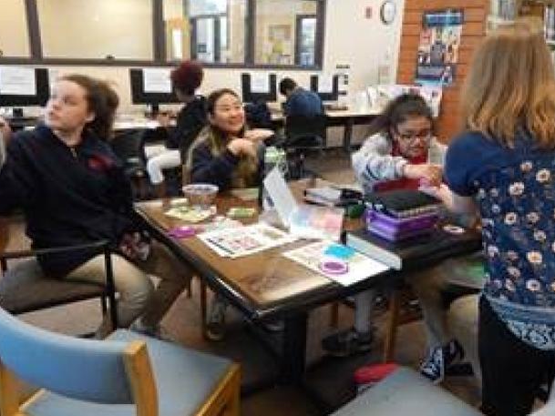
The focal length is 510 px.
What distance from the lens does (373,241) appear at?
4.57 ft

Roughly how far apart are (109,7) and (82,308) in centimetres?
419

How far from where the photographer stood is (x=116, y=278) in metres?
1.75

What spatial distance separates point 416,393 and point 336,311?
1167mm

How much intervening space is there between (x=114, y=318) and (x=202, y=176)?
634 mm

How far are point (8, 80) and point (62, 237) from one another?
2917 millimetres

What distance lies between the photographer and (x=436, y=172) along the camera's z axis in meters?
1.72

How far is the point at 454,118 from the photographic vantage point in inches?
165

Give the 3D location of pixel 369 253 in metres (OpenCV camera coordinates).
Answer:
(0.25, 0.12, 1.37)

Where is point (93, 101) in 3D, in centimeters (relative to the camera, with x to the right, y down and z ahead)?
(-68, -39, 187)

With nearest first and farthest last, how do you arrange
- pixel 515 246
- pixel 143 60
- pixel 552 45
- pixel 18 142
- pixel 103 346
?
1. pixel 103 346
2. pixel 515 246
3. pixel 18 142
4. pixel 552 45
5. pixel 143 60

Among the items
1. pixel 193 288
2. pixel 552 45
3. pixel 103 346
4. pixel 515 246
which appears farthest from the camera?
pixel 552 45

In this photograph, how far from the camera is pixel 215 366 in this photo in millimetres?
1295

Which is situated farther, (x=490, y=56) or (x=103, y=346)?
(x=490, y=56)

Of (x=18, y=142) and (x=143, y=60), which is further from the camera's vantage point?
(x=143, y=60)

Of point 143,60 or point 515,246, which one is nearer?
point 515,246

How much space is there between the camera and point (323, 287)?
119cm

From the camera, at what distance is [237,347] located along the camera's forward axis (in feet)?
7.13

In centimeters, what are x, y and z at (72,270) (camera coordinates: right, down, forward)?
(-70, 22, 175)

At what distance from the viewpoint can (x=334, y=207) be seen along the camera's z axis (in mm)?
1759

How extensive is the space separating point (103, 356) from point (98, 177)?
112 cm

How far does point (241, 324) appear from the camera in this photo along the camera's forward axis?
7.67ft

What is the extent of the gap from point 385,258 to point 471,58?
55cm
